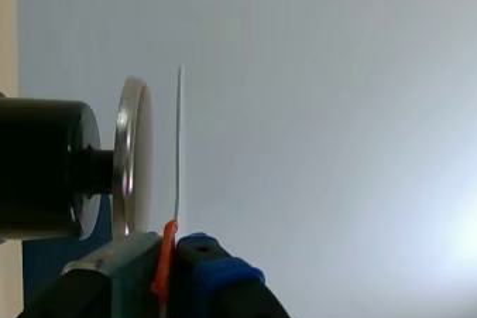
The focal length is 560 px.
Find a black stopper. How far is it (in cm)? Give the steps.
Pixel: (37, 173)
Edges: (38, 99), (38, 238)
Apparent span = 238 - 99 = 139 px
Real span ≈ 3.6 cm
Depth = focal length * real span / apparent span = 560 * 3.6 / 139 = 14.5 cm
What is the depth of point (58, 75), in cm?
126.7
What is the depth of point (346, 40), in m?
1.18
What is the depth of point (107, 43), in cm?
118.3
